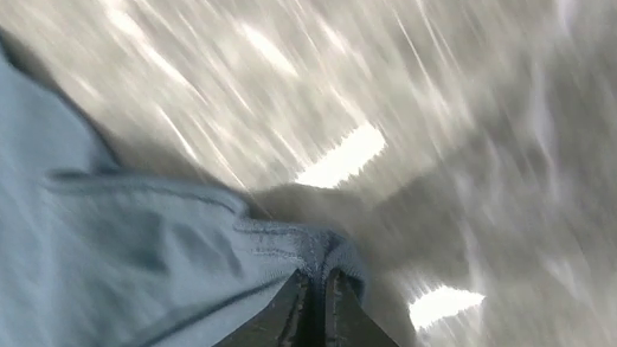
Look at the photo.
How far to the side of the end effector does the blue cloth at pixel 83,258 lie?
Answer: 103 mm left
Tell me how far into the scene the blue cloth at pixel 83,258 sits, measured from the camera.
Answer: 198 mm
